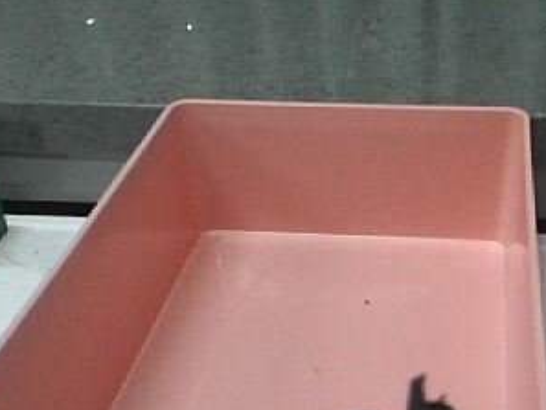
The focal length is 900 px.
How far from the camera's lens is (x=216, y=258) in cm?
63.5

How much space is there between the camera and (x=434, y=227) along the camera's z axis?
0.628m

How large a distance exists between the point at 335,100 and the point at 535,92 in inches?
5.56

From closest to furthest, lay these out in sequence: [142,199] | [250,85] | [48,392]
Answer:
[48,392]
[142,199]
[250,85]

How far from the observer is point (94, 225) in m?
0.501

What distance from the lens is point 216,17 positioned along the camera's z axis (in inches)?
30.87

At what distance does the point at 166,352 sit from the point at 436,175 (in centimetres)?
21.1

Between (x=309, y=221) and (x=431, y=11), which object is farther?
(x=431, y=11)

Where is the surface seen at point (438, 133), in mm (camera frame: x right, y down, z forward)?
(109, -48, 590)

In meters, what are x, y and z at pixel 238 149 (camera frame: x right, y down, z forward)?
(-0.023, -0.037, 0.626)

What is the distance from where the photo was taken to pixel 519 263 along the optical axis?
499 mm

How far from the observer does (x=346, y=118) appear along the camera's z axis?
0.598m

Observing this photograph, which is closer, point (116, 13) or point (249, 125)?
point (249, 125)

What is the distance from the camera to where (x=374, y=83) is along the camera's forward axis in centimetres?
65.3

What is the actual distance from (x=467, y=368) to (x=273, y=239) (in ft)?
0.614

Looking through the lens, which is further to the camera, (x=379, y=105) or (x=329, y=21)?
(x=329, y=21)

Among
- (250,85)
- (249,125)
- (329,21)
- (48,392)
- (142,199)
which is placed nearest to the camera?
(48,392)

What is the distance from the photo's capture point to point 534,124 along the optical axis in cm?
59.7

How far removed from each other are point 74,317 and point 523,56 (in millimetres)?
392

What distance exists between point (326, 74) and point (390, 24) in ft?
0.361

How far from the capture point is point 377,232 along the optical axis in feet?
2.099

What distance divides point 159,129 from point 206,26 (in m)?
0.200

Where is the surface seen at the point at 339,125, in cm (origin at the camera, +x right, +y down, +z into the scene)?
(4.4, -5.3, 60.2)
